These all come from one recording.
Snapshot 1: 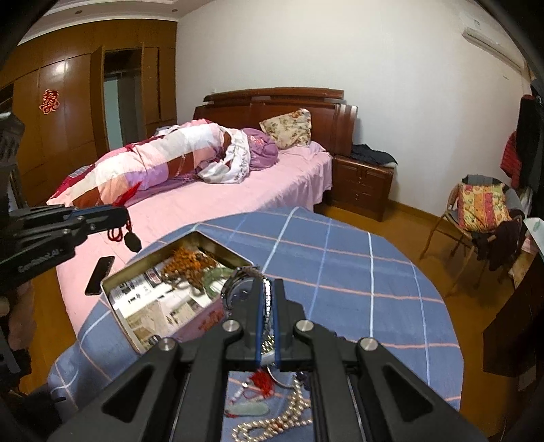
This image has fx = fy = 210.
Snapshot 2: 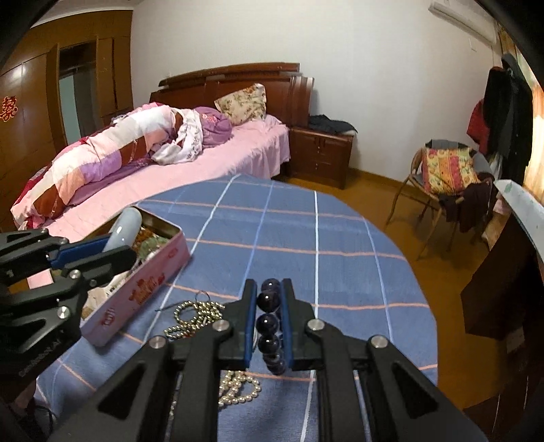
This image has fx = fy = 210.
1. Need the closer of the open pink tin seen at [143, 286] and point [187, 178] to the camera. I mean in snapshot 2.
The open pink tin seen at [143, 286].
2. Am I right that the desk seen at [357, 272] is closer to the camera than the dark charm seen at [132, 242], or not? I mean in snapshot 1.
Nope.
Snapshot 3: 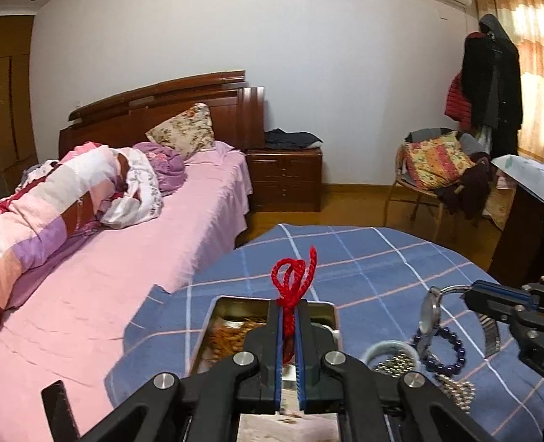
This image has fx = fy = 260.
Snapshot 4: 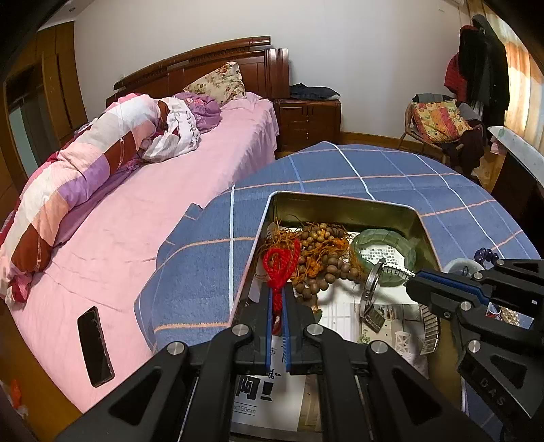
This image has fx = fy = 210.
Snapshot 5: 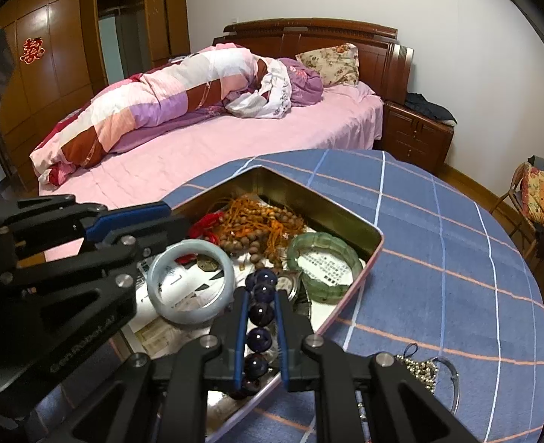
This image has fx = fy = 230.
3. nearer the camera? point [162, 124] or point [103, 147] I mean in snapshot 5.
Point [103, 147].
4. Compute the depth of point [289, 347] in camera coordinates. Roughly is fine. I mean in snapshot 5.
7 cm.
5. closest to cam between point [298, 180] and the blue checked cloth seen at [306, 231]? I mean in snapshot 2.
The blue checked cloth seen at [306, 231].
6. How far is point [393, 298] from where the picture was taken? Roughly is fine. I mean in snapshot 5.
18 cm.
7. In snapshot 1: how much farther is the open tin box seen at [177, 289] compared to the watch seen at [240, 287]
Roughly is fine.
16 cm.
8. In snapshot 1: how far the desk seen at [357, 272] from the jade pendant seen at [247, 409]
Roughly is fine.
27 cm.
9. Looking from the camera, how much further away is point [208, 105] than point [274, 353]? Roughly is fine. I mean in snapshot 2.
168 cm.
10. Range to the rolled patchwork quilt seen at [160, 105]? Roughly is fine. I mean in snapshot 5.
73 cm.
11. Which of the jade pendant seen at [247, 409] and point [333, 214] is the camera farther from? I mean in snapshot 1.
Point [333, 214].
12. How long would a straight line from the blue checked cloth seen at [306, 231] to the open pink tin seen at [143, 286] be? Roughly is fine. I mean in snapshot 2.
25 cm.
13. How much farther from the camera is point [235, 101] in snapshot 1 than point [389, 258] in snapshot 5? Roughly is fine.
185 cm.
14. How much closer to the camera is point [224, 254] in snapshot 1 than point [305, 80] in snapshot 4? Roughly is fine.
120 cm.
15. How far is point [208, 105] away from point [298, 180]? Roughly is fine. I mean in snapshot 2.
120 cm.
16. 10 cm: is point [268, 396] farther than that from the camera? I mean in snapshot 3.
Nope.
